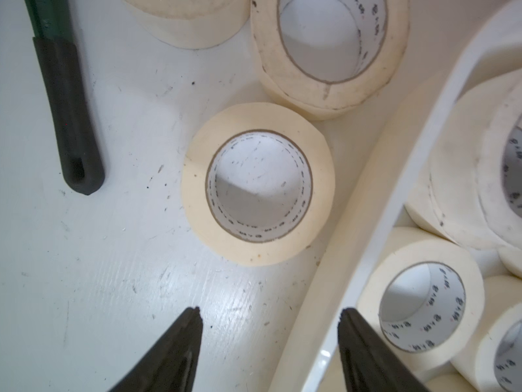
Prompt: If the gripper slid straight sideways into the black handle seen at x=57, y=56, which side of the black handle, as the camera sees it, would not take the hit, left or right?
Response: left

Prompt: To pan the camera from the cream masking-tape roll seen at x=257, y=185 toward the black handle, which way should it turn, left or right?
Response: left

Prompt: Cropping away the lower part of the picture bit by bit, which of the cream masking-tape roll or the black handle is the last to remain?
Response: the black handle

